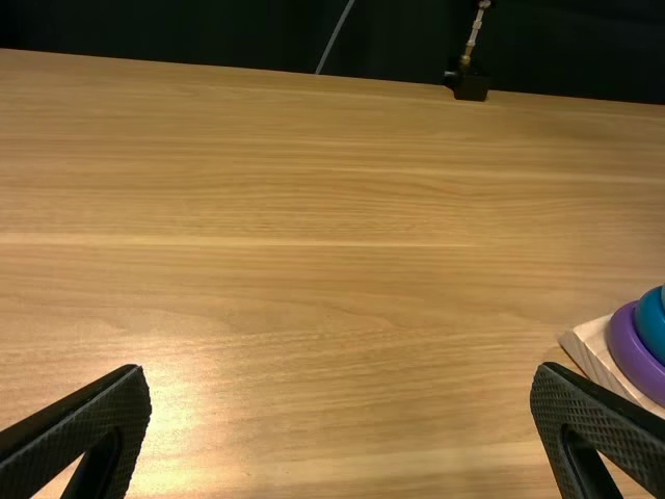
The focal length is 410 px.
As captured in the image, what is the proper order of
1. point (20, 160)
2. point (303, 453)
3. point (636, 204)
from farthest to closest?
point (636, 204)
point (20, 160)
point (303, 453)

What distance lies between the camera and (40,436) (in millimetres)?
60

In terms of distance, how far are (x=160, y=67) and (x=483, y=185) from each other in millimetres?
430

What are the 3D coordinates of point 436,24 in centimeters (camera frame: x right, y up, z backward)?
(16.0, 35.5, -64.2)

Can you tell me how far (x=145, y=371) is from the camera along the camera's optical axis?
0.221 meters

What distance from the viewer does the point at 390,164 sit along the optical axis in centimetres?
41.5

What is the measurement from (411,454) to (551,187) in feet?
1.085

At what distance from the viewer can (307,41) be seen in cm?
64.2

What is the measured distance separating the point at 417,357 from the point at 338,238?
114 mm

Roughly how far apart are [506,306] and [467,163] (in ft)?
0.650

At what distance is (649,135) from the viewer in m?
0.564

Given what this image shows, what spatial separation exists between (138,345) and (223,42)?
0.469m

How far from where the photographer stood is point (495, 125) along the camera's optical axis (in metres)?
0.521

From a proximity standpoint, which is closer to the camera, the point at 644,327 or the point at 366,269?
the point at 644,327

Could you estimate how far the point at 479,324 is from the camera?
27.5cm

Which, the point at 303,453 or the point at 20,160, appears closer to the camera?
the point at 303,453

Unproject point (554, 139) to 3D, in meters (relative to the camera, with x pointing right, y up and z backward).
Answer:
(0.276, 0.137, -0.511)

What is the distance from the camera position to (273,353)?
0.239 meters

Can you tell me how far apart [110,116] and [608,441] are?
0.477m

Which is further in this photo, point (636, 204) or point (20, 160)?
point (636, 204)

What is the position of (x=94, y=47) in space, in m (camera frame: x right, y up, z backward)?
(-0.318, 0.263, -0.528)

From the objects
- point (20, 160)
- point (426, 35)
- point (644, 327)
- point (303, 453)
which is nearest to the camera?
point (303, 453)

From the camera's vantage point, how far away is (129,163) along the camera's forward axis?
1.181 ft
